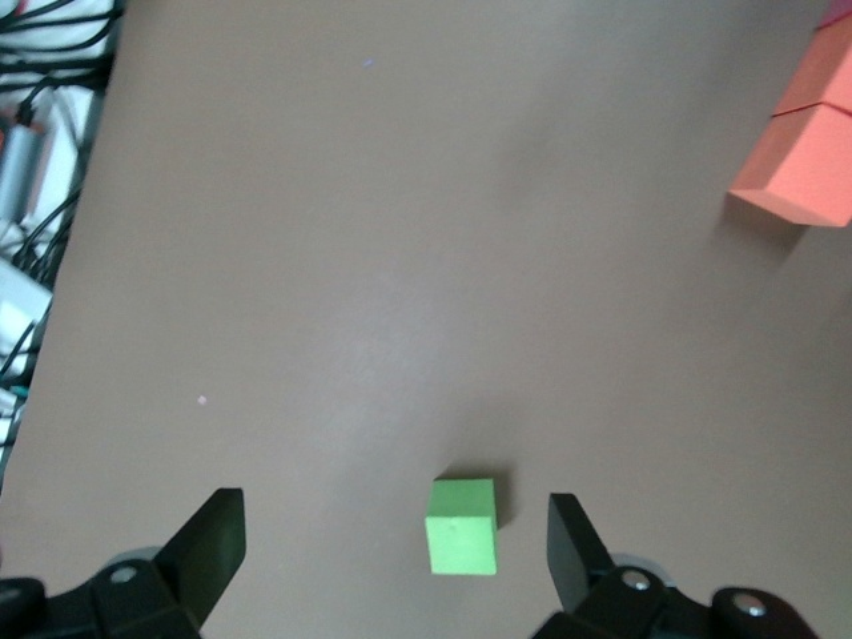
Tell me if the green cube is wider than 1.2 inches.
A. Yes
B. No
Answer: A
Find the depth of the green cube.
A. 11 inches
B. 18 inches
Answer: B
